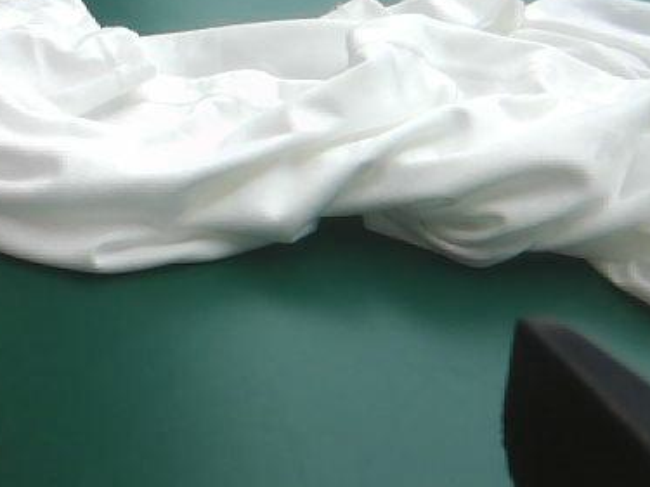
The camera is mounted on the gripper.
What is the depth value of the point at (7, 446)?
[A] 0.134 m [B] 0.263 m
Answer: B
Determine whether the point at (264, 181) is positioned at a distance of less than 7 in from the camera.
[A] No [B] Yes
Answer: A
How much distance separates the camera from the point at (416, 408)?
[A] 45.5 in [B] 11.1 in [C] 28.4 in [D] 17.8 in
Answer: B
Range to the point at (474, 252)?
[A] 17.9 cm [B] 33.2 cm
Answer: B
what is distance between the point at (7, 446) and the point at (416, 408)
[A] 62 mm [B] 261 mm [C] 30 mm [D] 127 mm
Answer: D
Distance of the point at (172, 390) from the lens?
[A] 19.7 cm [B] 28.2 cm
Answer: B
